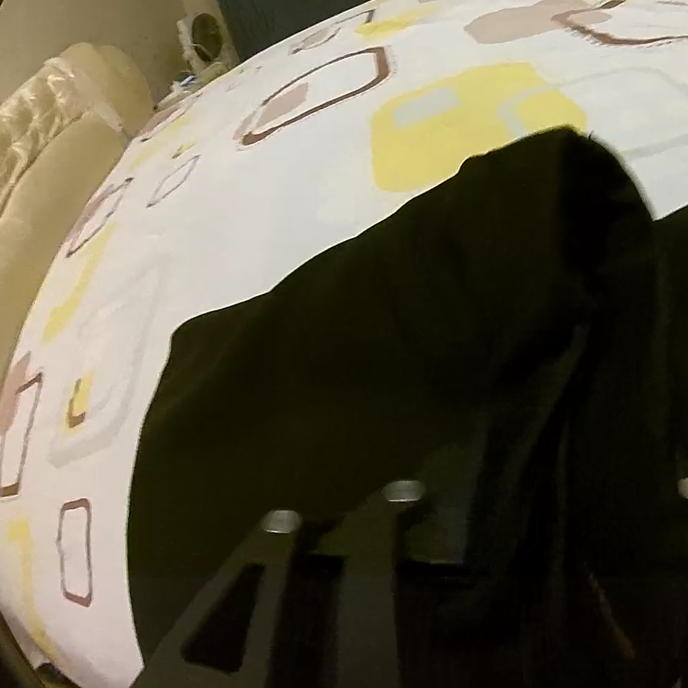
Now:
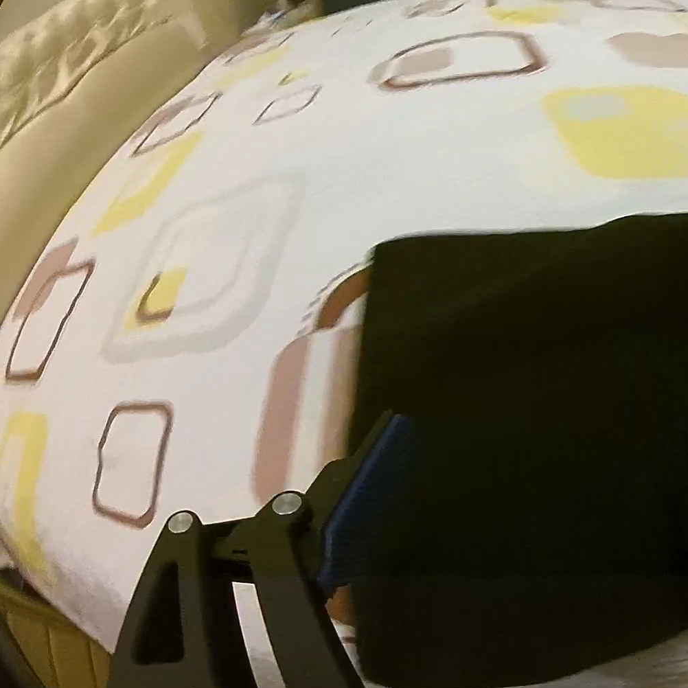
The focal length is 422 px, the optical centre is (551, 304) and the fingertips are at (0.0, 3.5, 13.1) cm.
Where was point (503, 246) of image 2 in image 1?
[227, 316]
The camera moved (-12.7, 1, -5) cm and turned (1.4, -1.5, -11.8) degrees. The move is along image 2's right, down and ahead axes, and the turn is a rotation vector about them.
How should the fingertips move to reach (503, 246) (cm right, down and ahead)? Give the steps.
Match in image 1: (227, 316)
Lens distortion: too large to triangulate
Depth by eye ≈ 22.5 cm
Right of the camera = (x − centre x) × depth / focal length = (503 − 551) × 22.5 / 422 = -2.6 cm
Down from the camera = (y − centre y) × depth / focal length = (246 − 304) × 22.5 / 422 = -3.1 cm
Offset = (right, down, depth) − fingertips = (-2.6, -3.1, 22.5) − (0.0, 3.5, 13.1) = (-2.6, -6.6, 9.4) cm
Between the fingers? no
